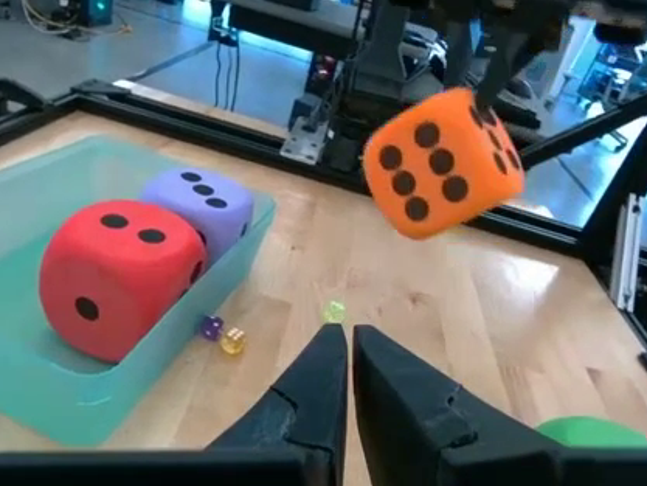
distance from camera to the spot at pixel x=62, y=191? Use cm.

43.8 cm.

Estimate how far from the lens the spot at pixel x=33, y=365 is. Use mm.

Roughly 237 mm.

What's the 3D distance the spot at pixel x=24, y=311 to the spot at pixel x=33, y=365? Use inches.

~4.9 in

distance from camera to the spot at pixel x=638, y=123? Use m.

0.624 m from the camera.

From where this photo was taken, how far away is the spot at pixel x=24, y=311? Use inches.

Depth: 13.4 in.

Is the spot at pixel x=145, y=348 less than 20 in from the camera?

yes

